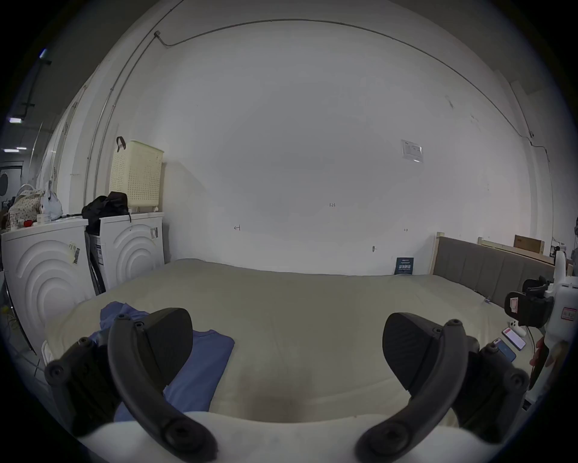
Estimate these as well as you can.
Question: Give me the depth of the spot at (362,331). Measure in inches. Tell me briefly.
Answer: 19.6in from the camera.

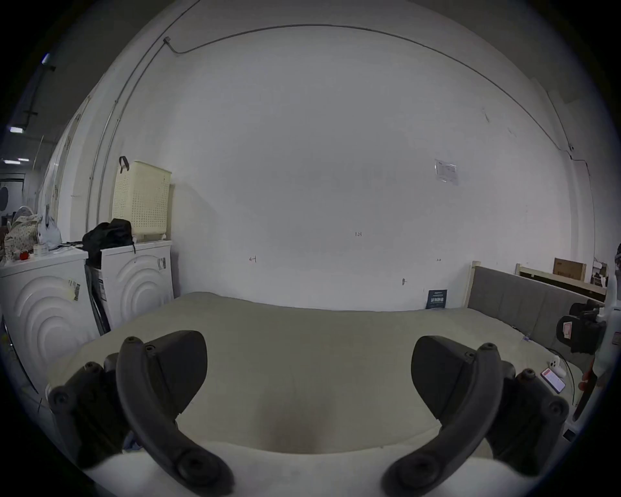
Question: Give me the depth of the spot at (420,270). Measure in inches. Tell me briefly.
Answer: 42.7in from the camera.

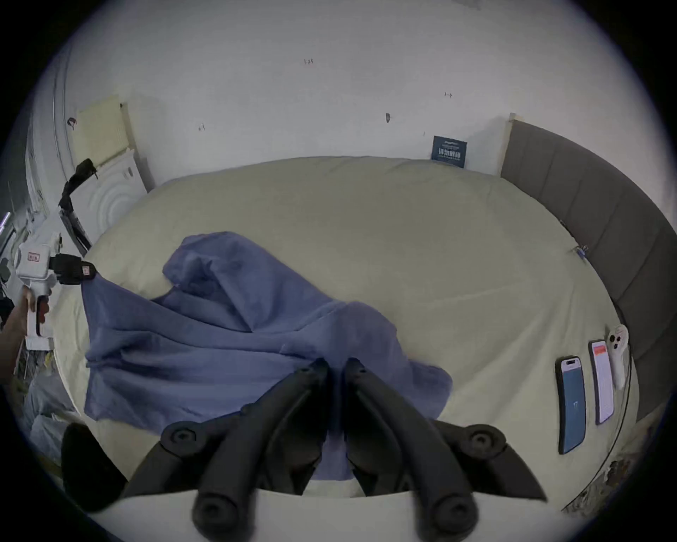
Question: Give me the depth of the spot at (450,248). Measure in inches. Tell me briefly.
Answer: 12.6in from the camera.

